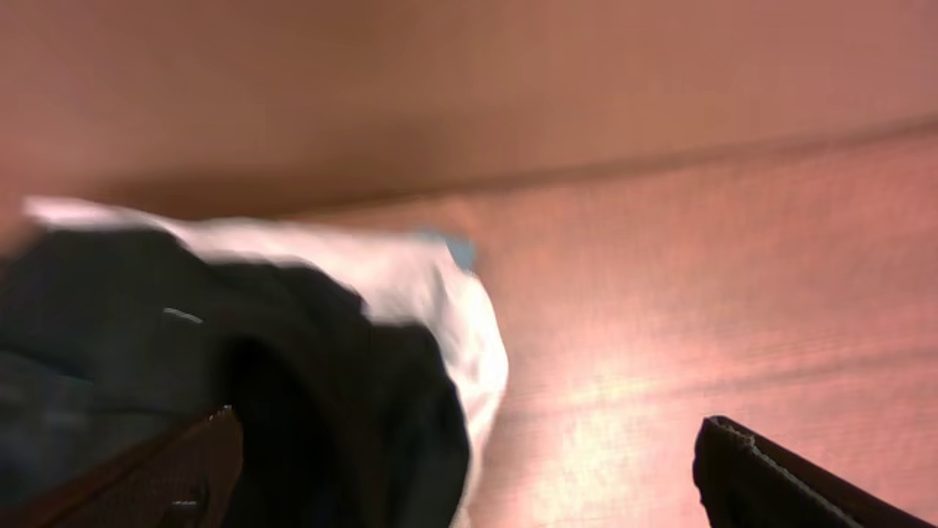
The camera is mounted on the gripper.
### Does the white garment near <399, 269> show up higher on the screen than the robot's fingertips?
Yes

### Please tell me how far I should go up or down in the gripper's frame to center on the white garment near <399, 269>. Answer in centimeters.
Down: 3.7cm

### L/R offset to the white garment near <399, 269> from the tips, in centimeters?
Left: 3.6cm

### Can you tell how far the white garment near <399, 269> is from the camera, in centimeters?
24.4cm

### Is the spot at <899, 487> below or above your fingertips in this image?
Below

